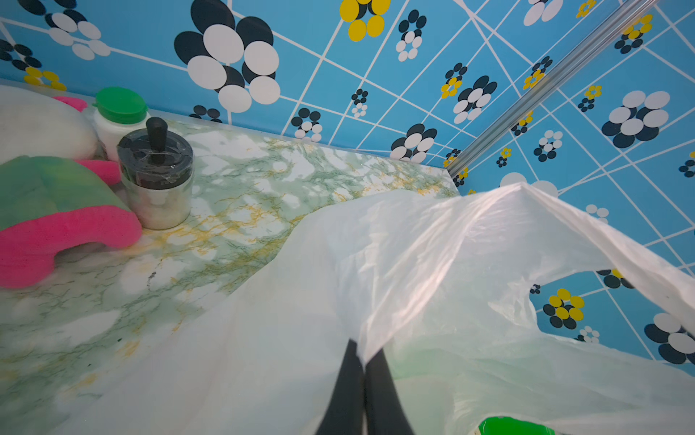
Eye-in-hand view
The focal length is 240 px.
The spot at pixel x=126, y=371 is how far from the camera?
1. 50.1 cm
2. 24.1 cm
2
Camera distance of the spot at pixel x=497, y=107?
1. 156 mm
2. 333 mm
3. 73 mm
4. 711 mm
4
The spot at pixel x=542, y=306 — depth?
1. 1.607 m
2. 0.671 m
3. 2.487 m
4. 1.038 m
2
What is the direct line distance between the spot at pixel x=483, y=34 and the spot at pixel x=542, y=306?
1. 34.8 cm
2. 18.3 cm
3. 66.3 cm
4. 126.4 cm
3
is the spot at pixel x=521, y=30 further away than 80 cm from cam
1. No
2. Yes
1
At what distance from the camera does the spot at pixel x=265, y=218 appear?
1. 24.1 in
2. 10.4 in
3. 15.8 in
3
